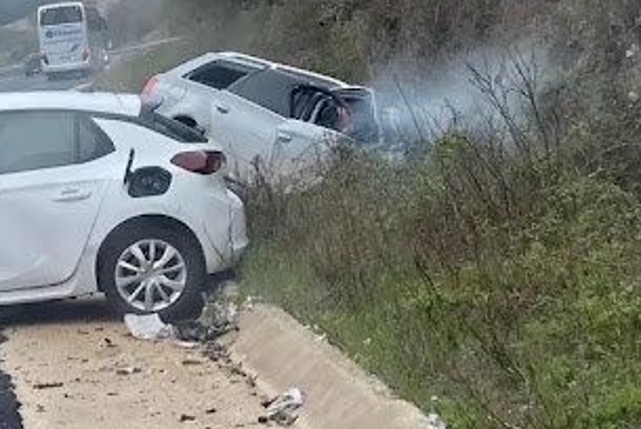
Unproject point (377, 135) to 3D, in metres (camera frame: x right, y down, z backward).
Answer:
(0.56, -0.78, -14.59)

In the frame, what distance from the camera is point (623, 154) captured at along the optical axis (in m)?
10.8

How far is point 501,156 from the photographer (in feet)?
35.1

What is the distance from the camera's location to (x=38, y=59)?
56379 mm

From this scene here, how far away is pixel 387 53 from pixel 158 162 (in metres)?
11.3

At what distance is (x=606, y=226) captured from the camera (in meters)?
8.98

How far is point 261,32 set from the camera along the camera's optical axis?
103ft

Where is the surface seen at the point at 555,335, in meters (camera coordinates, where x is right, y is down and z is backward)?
(1.16, 0.60, -7.39)

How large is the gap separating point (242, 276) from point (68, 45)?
4040 centimetres

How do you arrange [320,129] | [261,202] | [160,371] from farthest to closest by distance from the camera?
[320,129]
[261,202]
[160,371]

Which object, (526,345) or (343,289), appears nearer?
(526,345)

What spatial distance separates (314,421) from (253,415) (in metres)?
0.50

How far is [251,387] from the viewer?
28.8ft

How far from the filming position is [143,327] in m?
10.4

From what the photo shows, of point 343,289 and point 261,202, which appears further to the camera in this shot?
point 261,202

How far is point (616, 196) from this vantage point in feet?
31.0

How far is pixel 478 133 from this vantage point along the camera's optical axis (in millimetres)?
11868

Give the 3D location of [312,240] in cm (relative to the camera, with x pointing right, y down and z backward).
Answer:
(-6, 19, -1081)

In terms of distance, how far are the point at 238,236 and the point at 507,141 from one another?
2310mm

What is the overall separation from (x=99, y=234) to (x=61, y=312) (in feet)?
3.13

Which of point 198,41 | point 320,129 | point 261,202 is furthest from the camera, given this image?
point 198,41

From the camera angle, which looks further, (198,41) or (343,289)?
(198,41)

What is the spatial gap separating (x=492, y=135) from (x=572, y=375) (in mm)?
4657
